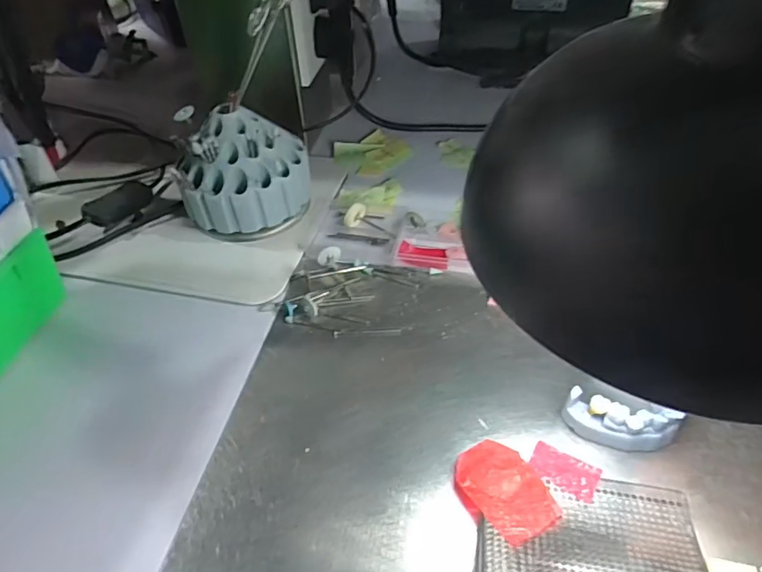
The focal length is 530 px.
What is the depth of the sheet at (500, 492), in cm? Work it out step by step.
Endpoints: (470, 447), (536, 536)
Actual size ≈ 5.6 cm
Size in pixels = sqrt((536 - 470)^2 + (536 - 447)^2) = 111 px
Depth = focal length * actual size / size in pixels = 530 * 5.6 / 111 = 26.7 cm
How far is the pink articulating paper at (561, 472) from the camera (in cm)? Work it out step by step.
Endpoints: (531, 456), (597, 488)
Actual size ≈ 3.8 cm
Size in pixels = sqrt((597 - 531)^2 + (488 - 456)^2) = 73 px
Depth = focal length * actual size / size in pixels = 530 * 3.8 / 73 = 27.6 cm
